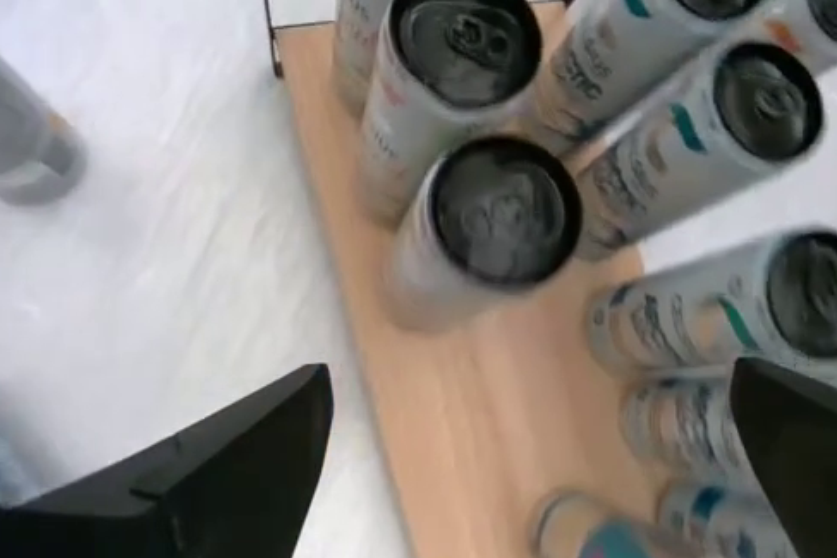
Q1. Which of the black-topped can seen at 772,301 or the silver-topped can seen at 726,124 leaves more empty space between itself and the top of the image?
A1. The black-topped can

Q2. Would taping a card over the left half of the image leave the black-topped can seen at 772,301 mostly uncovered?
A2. Yes

